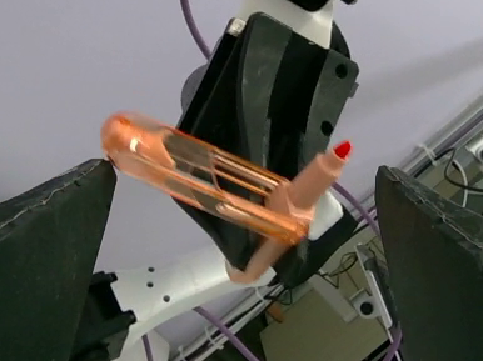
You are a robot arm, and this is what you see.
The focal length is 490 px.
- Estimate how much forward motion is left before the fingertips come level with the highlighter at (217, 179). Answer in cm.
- 1 cm.
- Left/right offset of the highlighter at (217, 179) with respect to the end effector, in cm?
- Left by 1 cm.
